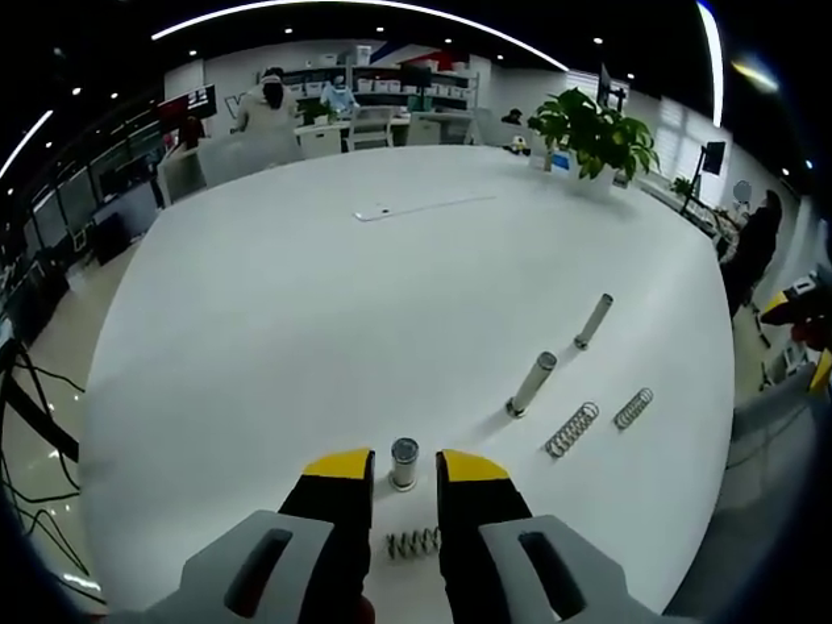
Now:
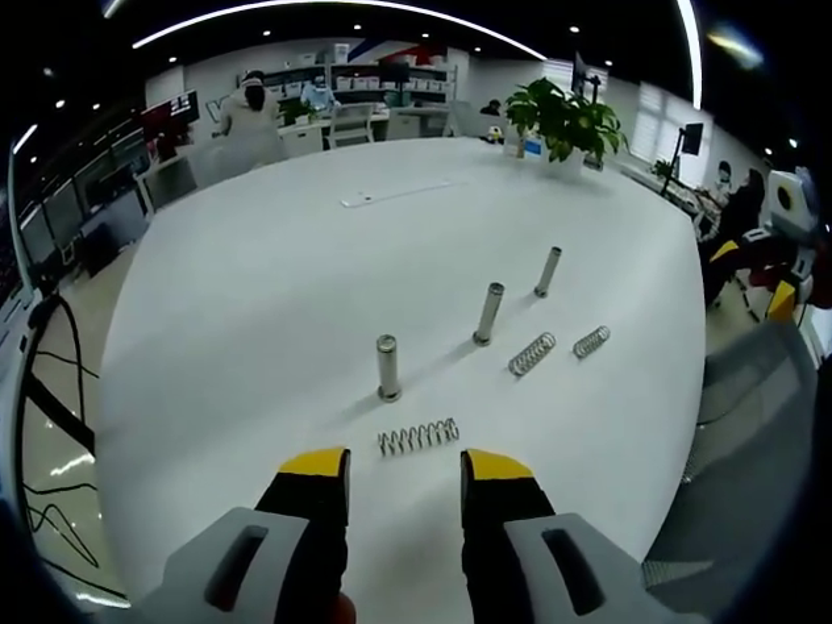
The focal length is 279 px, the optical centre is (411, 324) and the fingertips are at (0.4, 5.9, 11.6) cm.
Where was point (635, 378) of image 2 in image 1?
[671, 446]
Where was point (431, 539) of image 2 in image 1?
out of view
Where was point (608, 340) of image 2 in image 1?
[650, 403]
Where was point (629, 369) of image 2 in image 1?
[667, 436]
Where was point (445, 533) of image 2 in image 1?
out of view
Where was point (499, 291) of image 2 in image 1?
[549, 365]
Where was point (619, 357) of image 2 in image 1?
[658, 422]
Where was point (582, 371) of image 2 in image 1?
[622, 443]
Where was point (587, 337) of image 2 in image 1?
[629, 404]
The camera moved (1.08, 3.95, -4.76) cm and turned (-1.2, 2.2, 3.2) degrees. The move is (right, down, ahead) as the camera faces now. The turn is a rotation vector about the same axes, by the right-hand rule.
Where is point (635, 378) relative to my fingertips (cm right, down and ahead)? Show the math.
Same point in image 1: (671, 446)
Lens distortion: too large to triangulate
Estimated depth ≈ 20.6 cm
Right of the camera ≈ 22.1 cm
Down from the camera ≈ 5.3 cm
Offset = (right, down, depth) - fingertips = (22.1, 5.3, 20.6) - (0.4, 5.9, 11.6) = (21.7, -0.6, 9.0) cm
Would the fingertips close on that exact spot? no
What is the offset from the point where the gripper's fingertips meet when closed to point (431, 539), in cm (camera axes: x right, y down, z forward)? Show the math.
Same point in image 1: out of view, so can't triangulate
Estimated depth ≈ 12.8 cm
Right of the camera ≈ 1.2 cm
Down from the camera ≈ 12.6 cm
Offset = (right, down, depth) - fingertips = (1.2, 12.6, 12.8) - (0.4, 5.9, 11.6) = (0.8, 6.7, 1.2) cm
Would the fingertips close on that exact spot? no
